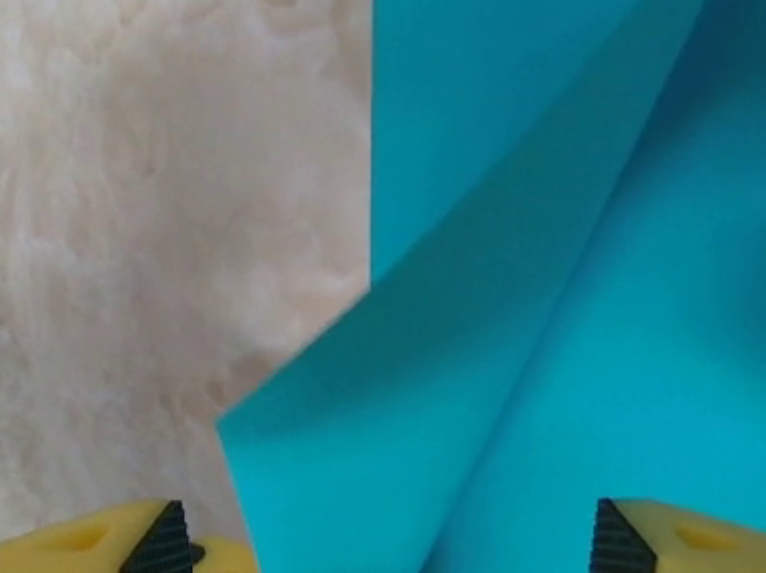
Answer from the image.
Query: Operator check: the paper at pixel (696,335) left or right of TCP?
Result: Right.
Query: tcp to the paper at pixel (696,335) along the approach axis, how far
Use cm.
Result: 2.9cm forward.
